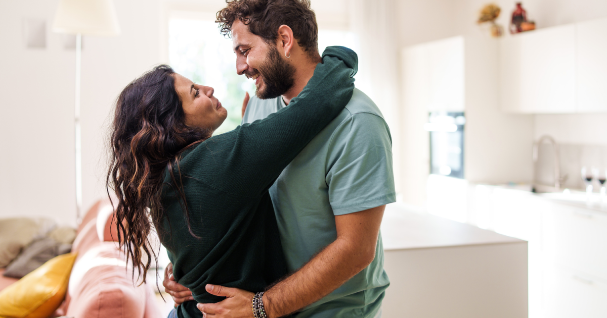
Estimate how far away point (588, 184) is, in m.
3.463
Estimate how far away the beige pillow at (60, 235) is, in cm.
353.7
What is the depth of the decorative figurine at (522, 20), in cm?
419.5
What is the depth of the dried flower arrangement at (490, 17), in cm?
434.0
